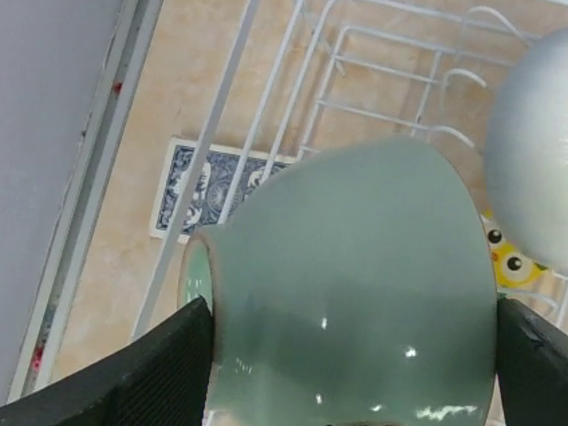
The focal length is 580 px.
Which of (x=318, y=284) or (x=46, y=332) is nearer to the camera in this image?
(x=318, y=284)

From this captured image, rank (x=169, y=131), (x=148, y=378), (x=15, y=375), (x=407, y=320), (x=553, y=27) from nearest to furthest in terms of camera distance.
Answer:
(x=148, y=378) → (x=407, y=320) → (x=553, y=27) → (x=169, y=131) → (x=15, y=375)

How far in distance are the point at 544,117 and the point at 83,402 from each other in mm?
211

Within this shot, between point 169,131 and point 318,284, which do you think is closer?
point 318,284

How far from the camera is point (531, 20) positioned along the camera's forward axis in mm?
353

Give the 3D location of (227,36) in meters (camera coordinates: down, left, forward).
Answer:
(-0.119, 0.037, 0.406)

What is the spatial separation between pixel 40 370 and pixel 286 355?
324 millimetres

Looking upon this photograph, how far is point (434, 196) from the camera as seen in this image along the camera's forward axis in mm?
147

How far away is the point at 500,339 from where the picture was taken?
0.133 metres

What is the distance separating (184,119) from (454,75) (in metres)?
0.181

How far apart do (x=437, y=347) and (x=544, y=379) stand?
34 millimetres

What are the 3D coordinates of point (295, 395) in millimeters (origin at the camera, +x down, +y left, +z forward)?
(45, -3, 140)

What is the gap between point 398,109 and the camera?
366 millimetres

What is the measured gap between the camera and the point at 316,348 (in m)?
0.137

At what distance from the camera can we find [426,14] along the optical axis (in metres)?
0.359

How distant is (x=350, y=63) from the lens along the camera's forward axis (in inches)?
14.95

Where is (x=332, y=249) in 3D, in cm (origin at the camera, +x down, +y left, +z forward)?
(0.9, -1.2, 14.0)

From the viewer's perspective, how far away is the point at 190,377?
0.124m

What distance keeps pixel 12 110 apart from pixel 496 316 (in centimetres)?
36.0

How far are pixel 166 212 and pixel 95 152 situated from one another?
0.104 metres

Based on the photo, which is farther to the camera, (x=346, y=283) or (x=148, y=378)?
(x=346, y=283)

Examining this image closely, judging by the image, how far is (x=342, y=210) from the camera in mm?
145

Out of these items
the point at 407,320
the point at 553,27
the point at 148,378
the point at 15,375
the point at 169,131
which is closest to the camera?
the point at 148,378
